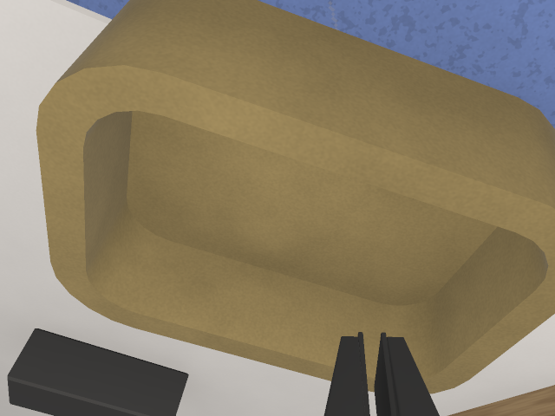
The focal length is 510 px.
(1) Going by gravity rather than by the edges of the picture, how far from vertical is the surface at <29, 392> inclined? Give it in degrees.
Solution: 90
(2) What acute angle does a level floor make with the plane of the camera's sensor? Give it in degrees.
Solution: 47
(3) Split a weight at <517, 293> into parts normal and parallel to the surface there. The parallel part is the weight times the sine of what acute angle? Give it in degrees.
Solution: 90
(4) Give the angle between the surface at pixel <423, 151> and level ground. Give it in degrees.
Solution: 90
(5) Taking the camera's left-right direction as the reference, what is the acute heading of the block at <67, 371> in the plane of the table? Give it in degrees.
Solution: 20
